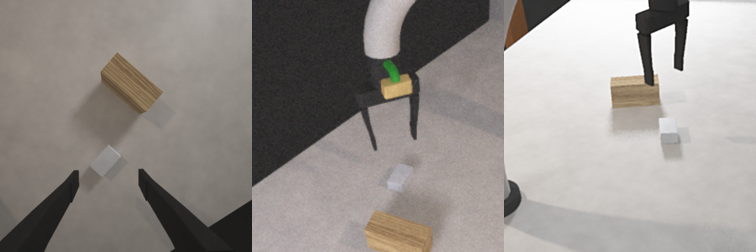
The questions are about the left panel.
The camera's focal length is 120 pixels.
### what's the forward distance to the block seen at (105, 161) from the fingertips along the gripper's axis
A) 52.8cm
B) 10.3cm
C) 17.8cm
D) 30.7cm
B) 10.3cm

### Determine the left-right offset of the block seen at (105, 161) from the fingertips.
0.7cm to the left

